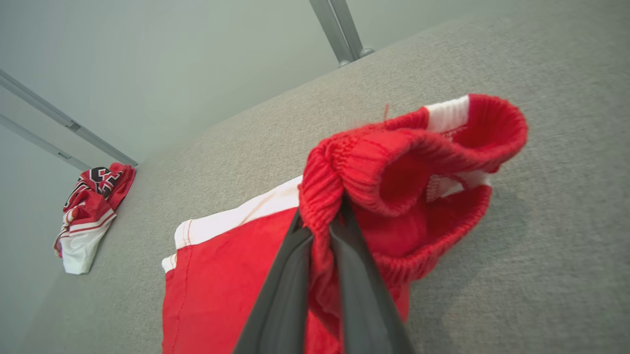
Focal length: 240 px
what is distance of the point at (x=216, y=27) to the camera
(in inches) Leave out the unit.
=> 21.9
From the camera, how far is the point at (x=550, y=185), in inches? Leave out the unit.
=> 5.4
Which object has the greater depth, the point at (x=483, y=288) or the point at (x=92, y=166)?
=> point at (x=92, y=166)
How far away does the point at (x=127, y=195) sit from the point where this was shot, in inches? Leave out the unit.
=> 17.5
